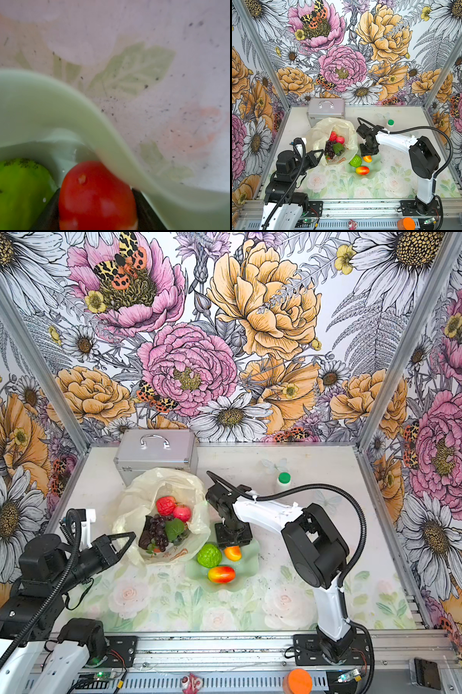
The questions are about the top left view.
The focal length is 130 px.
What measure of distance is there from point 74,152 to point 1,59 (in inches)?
3.16

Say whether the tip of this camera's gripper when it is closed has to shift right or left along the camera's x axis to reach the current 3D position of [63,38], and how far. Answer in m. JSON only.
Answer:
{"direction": "left", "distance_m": 0.018}

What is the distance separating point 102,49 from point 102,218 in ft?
0.284

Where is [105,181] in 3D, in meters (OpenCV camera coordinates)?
(-0.006, 0.034, 0.068)

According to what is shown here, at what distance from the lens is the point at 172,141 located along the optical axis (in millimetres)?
105

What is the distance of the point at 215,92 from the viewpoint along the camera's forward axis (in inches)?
3.63

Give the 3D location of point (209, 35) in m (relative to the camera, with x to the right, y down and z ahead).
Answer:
(0.051, -0.040, 0.081)

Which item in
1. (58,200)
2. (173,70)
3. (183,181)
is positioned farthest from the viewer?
(183,181)

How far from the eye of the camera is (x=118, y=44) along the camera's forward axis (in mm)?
80

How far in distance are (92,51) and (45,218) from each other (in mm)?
89

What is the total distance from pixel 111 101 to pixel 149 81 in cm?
2.7

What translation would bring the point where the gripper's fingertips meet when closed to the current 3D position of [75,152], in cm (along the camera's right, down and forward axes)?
(-1.9, -2.7, 0.9)

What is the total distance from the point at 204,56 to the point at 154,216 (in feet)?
0.285

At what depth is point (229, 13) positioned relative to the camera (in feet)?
0.255

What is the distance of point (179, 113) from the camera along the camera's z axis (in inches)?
3.81

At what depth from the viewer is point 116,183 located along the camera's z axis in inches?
2.80

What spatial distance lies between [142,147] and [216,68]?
0.217ft

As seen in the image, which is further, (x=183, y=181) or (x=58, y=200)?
(x=183, y=181)

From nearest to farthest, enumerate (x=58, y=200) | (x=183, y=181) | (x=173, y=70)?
(x=58, y=200) → (x=173, y=70) → (x=183, y=181)

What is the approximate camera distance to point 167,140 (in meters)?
0.104

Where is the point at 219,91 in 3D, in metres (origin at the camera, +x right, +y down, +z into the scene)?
(0.065, -0.014, 0.092)

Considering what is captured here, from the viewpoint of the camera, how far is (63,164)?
10.3cm

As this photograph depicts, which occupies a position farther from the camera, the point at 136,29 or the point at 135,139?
the point at 135,139

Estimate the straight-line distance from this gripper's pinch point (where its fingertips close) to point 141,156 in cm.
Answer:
4.6

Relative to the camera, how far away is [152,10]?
75mm

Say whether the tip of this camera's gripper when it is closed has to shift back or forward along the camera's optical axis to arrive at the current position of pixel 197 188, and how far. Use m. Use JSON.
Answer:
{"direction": "forward", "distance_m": 0.032}
